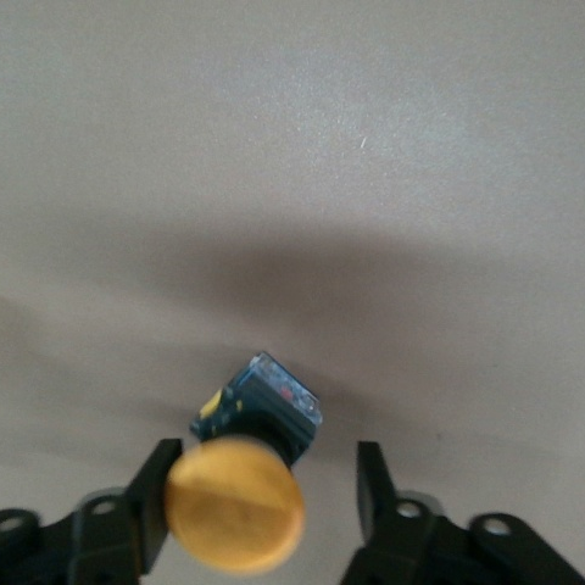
Give the straight-line distance between the yellow button at (x=234, y=502) and the tool tip.
about 4.0 cm

